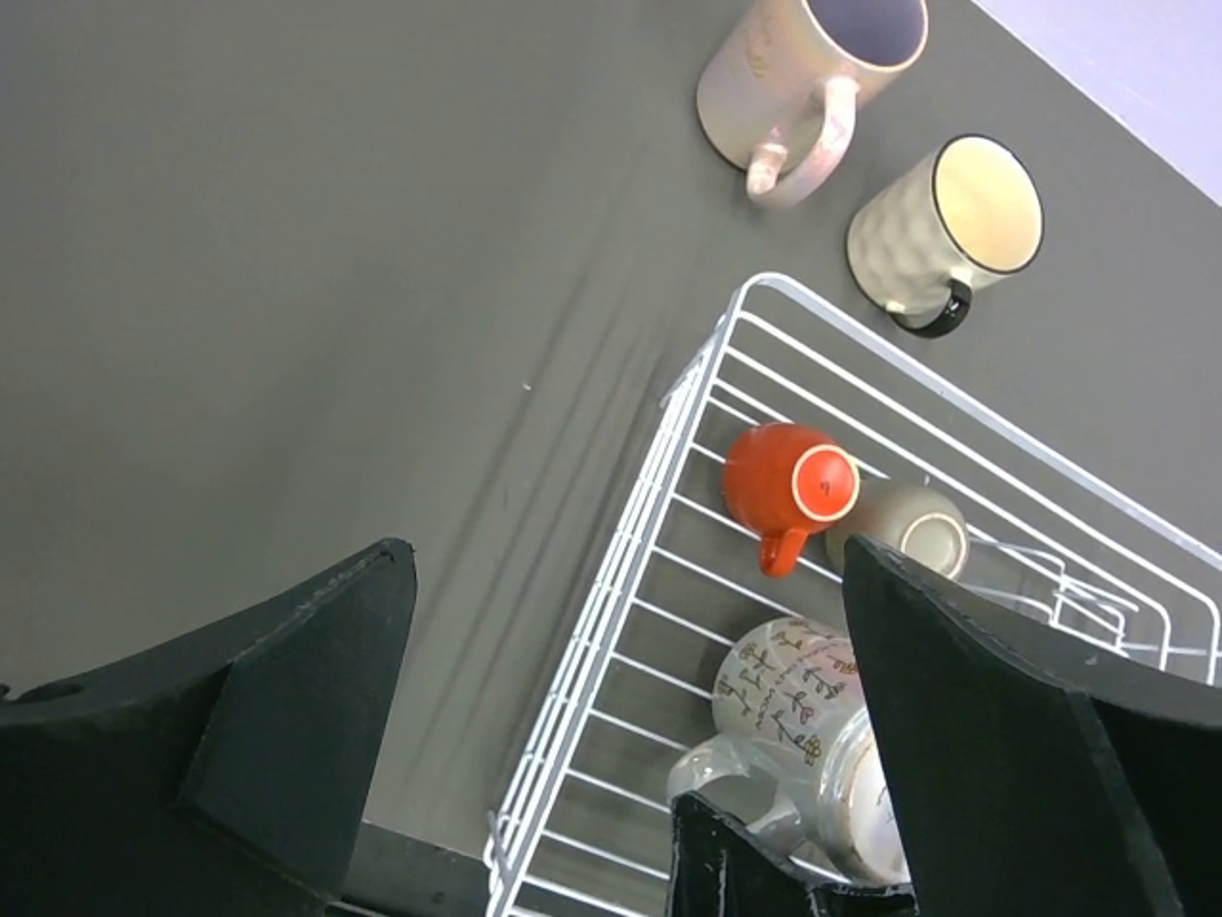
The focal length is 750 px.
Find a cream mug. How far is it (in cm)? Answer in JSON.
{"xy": [974, 214], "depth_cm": 47.6}
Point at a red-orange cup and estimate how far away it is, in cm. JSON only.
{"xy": [791, 482], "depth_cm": 36.1}
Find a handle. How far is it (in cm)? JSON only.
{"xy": [770, 190], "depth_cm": 43.6}
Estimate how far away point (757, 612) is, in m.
0.428
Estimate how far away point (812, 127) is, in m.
0.415
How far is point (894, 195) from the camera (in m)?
0.459
